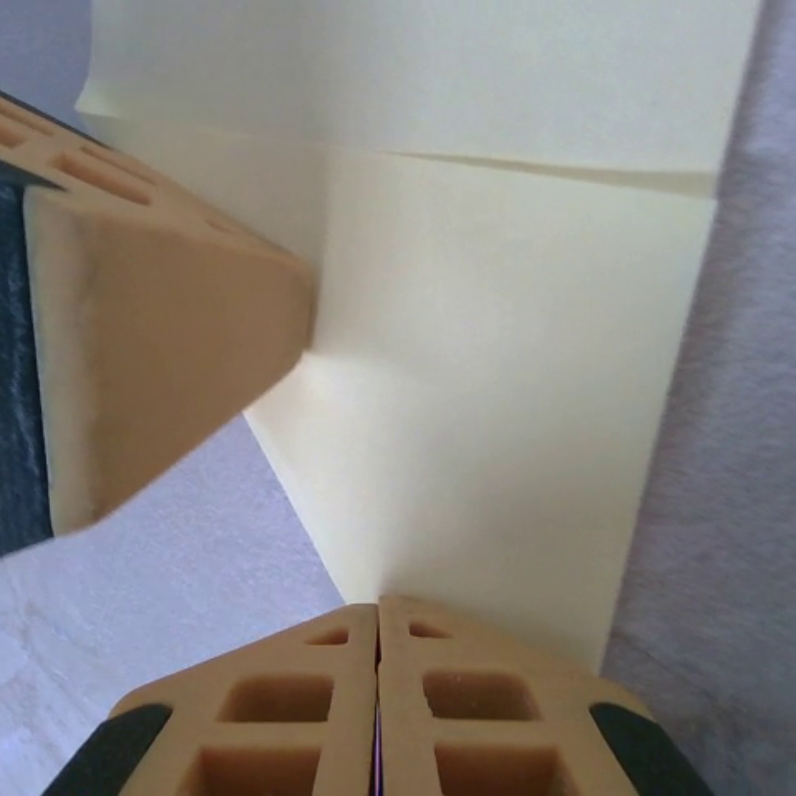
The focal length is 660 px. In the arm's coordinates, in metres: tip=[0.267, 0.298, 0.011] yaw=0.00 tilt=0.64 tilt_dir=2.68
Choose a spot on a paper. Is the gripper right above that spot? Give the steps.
Paper: pixel (597, 83)
Going straight down, the gripper lands at: (389, 623)
Offset right in the picture ≈ 0.026 m
Offset up in the picture ≈ 0.069 m
Picture right, in the arm's axes = (cos(yaw), sin(yaw)) = (cos(0.00), sin(0.00)) = (1.000, 0.000)
Picture up, in the arm's axes = (-sin(yaw), cos(yaw)) = (0.000, 1.000)
Move = offset right · picture right + offset up · picture up = 0.026 · (1.000, 0.000) + 0.069 · (0.000, 1.000) = (0.026, 0.069) m
Goal = tip + move = (0.267, 0.298) + (0.026, 0.069) = (0.293, 0.367) m
Distance to move = √(0.026² + 0.069²) = 0.074 m
Lined up (within 0.02 m)? 0.074 ≥ 0.02, so no
